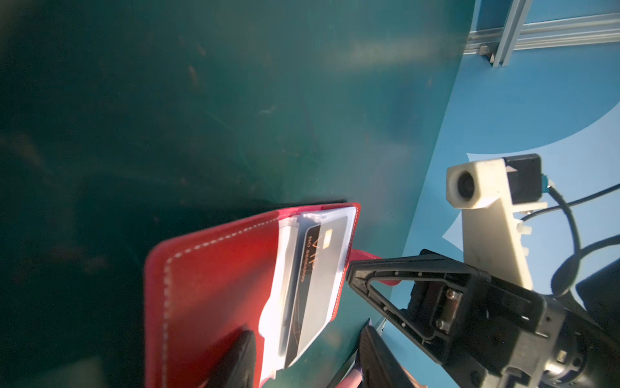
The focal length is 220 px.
* **lateral and vertical end effector move to the red card holder at (207,270):** left by 3.3cm, then up by 3.8cm
